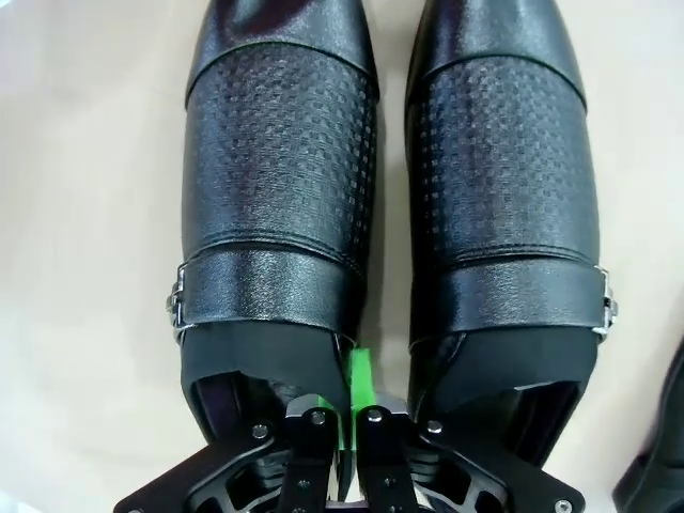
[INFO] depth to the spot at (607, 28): 0.144 m
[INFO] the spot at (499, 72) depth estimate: 0.120 m
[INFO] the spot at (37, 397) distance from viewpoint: 0.261 m
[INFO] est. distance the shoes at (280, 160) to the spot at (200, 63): 0.060 m
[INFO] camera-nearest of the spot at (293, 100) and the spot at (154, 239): The spot at (293, 100)
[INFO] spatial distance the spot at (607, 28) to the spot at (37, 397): 0.501 m
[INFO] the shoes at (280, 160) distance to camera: 0.120 m
